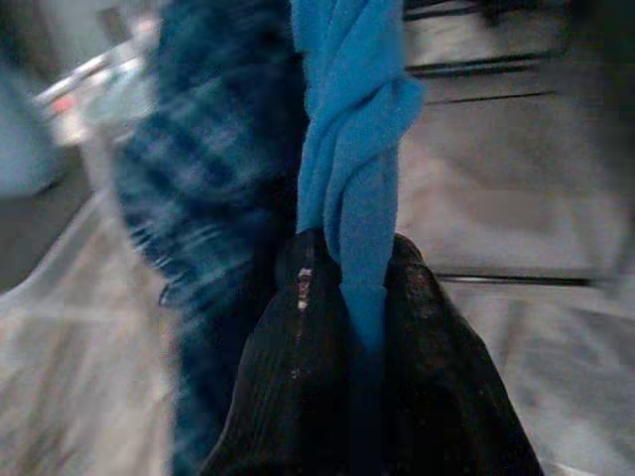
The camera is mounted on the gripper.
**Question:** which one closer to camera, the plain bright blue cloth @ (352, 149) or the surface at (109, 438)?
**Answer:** The plain bright blue cloth @ (352, 149) sits closer.

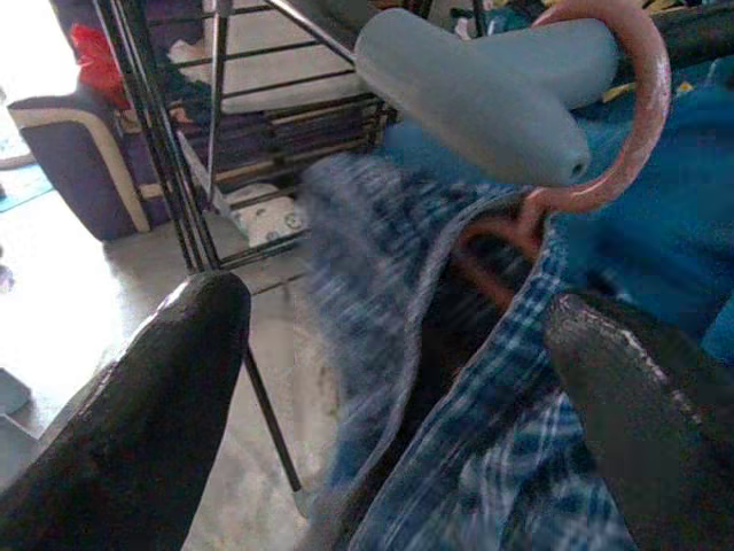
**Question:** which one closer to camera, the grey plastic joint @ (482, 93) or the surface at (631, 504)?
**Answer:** The surface at (631, 504) sits closer.

